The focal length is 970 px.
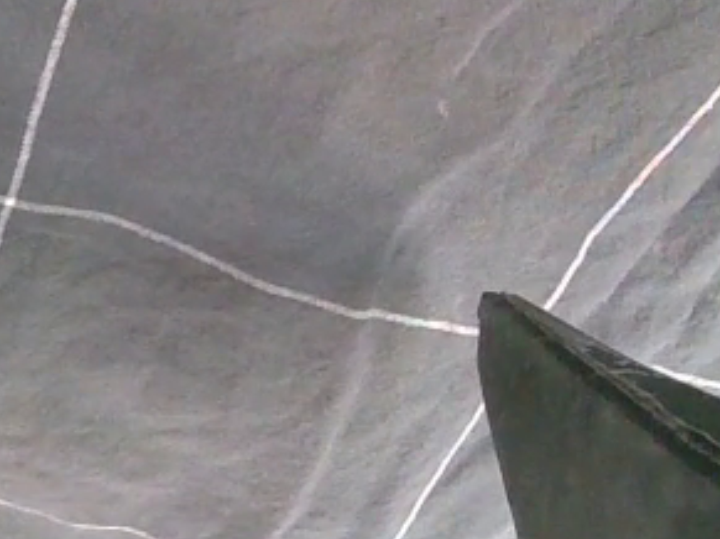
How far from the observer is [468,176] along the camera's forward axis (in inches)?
6.25

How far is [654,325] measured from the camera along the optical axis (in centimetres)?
19.4

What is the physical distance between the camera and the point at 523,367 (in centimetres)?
13.6

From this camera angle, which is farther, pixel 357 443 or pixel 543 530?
pixel 357 443

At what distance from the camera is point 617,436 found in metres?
0.107

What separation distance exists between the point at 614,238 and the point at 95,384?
0.097 m

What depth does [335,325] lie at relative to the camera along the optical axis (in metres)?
0.177

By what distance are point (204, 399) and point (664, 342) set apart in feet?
0.293

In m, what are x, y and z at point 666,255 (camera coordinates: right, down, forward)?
(0.053, -0.003, 0.181)

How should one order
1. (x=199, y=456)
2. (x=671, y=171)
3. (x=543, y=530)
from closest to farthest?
(x=543, y=530) → (x=671, y=171) → (x=199, y=456)

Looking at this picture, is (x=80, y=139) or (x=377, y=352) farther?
(x=377, y=352)

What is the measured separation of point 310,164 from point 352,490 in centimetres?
8.7

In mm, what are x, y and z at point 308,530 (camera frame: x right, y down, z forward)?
(-12, 58, 219)

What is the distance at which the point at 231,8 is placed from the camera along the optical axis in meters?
0.130

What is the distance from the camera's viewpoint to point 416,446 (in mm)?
204

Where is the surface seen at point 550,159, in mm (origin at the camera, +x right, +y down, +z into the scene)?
(30, -18, 159)

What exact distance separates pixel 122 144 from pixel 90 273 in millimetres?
28

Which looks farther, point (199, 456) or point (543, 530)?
point (199, 456)

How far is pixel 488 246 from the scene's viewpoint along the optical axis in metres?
0.170

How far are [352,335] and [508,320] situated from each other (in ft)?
0.143

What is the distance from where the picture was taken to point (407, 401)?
0.638 feet

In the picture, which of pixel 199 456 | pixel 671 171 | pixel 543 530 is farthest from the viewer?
pixel 199 456

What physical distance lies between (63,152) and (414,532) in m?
0.126
